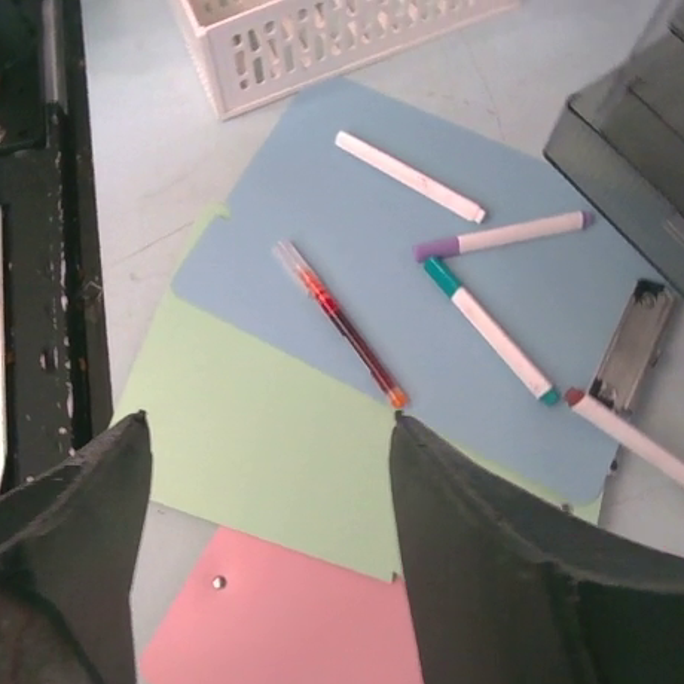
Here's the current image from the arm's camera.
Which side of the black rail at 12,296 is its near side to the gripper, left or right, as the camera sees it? right
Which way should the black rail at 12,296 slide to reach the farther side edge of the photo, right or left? right
